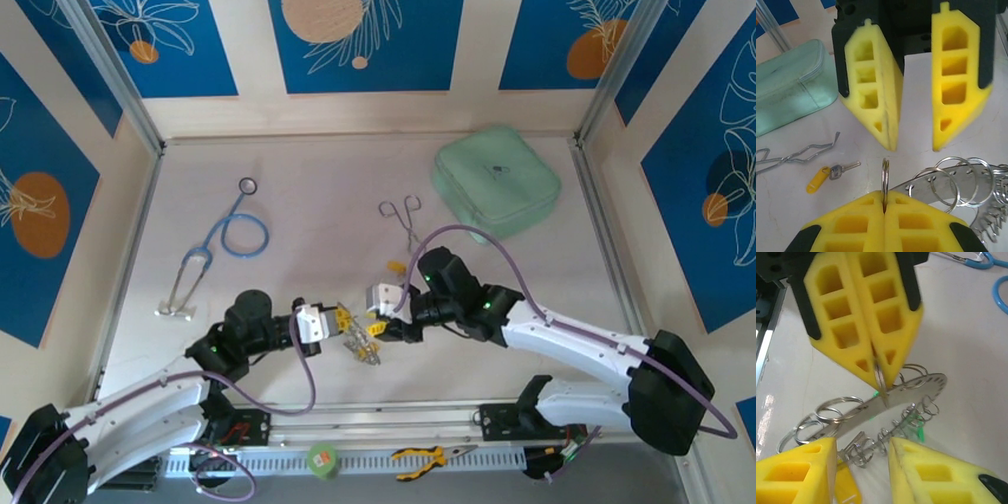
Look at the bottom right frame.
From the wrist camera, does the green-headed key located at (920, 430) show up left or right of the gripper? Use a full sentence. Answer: Relative to the gripper, the green-headed key located at (920, 430) is on the right.
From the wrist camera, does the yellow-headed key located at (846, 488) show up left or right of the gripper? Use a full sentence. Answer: Relative to the gripper, the yellow-headed key located at (846, 488) is on the left.
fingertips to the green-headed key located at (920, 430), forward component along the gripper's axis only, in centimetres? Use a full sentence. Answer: The forward offset of the green-headed key located at (920, 430) from the gripper's fingertips along the approach axis is 13 centimetres.
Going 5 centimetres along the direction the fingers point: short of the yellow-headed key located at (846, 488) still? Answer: Yes
